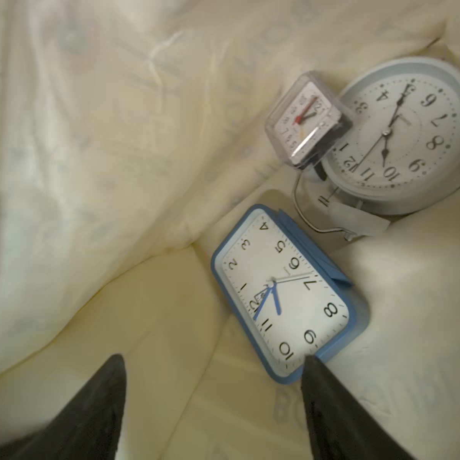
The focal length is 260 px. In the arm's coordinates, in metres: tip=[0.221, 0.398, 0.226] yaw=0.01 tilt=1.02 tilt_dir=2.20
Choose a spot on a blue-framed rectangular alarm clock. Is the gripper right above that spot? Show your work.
Blue-framed rectangular alarm clock: pixel (282, 294)
Where the gripper would land: (353, 340)
Error right in the image: about -0.054 m
Error up in the image: about 0.036 m
Image right, in the arm's axes = (cos(yaw), sin(yaw)) = (cos(0.01), sin(0.01)) = (1.000, 0.010)
Image up, in the arm's axes = (-sin(yaw), cos(yaw)) = (-0.010, 1.000)
Move = error right * image right + error up * image up = -0.054 * (1.000, 0.010) + 0.036 * (-0.010, 1.000) = (-0.054, 0.035) m
Goal = tip + move = (0.221, 0.398) + (-0.054, 0.035) = (0.167, 0.433) m
Distance to move = sqrt((-0.054)^2 + 0.035^2) = 0.064 m
Lined up (within 0.02 m)? 0.064 >= 0.02, so no
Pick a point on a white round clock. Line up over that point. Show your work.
White round clock: pixel (407, 131)
Where the gripper would land: (353, 340)
Error right in the image: about 0.063 m
Error up in the image: about 0.146 m
Image right, in the arm's axes = (cos(yaw), sin(yaw)) = (cos(0.01), sin(0.01)) = (1.000, 0.010)
Image up, in the arm's axes = (-sin(yaw), cos(yaw)) = (-0.010, 1.000)
Move = error right * image right + error up * image up = 0.063 * (1.000, 0.010) + 0.146 * (-0.010, 1.000) = (0.062, 0.147) m
Goal = tip + move = (0.221, 0.398) + (0.062, 0.147) = (0.283, 0.545) m
Distance to move = sqrt(0.062^2 + 0.147^2) = 0.160 m
Lined up already (within 0.02 m)? 0.160 >= 0.02, so no
